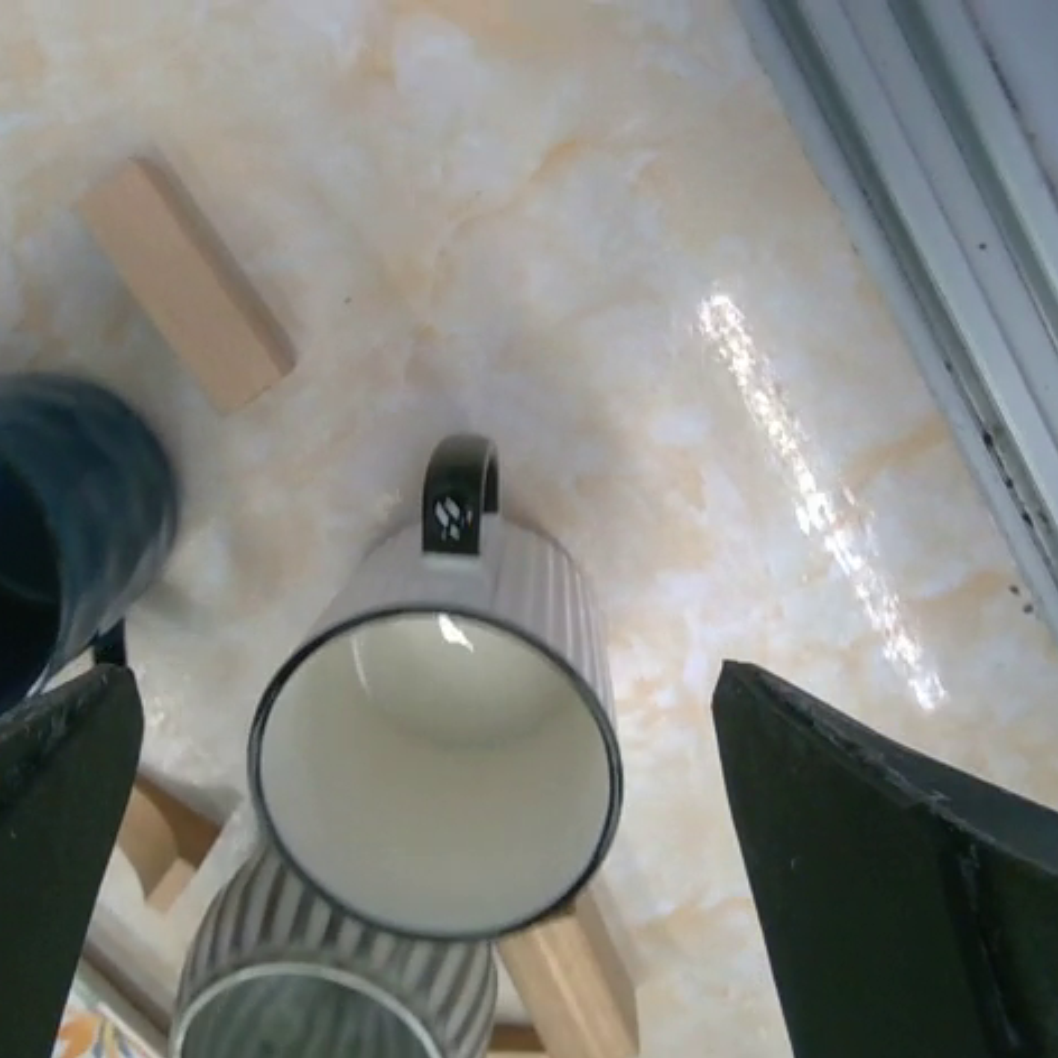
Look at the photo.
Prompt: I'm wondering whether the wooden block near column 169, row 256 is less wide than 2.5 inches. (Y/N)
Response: Y

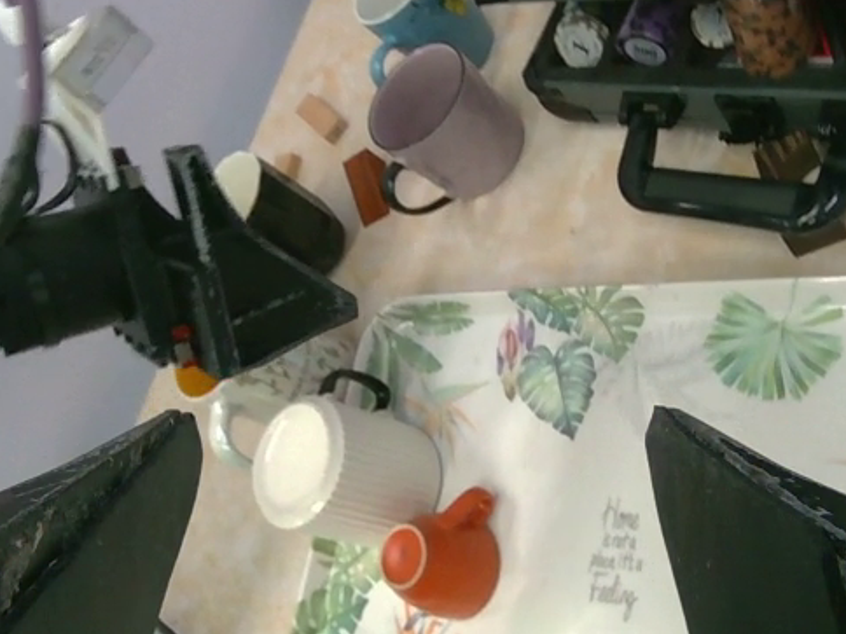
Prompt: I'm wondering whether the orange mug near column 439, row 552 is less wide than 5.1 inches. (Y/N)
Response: Y

